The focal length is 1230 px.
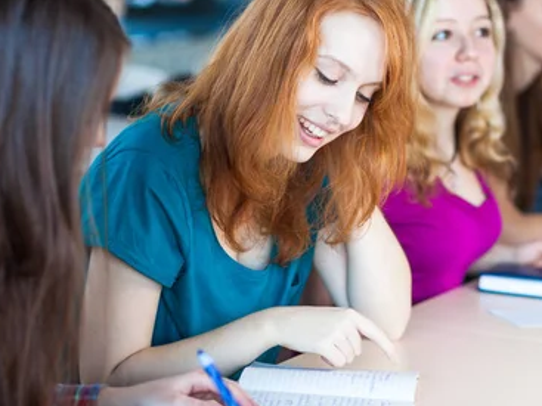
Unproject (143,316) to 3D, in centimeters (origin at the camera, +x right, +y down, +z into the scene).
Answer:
(-18, 16, 173)

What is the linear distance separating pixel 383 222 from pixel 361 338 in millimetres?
252

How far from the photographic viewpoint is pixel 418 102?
92.7 inches

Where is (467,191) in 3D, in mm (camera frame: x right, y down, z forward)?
(389, -23, 2431)

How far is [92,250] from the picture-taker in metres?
1.74

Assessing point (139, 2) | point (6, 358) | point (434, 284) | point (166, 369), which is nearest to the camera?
point (6, 358)

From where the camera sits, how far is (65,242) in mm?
1177

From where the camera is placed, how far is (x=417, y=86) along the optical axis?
2.31 m

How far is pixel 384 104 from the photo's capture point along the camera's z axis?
1.83 metres

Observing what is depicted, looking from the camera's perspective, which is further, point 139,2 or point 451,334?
point 139,2

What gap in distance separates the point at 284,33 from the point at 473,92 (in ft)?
2.39

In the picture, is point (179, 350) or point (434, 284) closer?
point (179, 350)

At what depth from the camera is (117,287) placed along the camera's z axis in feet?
5.64

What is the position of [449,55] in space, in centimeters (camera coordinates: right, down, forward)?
(34, -28, 231)

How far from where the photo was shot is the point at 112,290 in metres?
1.72

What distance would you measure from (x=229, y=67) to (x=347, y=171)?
267 millimetres

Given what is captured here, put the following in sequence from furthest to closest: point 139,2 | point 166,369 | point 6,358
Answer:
1. point 139,2
2. point 166,369
3. point 6,358

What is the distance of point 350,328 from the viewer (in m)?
1.66

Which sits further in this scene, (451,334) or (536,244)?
(536,244)

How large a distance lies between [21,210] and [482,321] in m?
1.13

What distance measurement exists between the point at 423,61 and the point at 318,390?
2.91 feet

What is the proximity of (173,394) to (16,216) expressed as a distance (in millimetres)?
461

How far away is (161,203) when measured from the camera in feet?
5.74
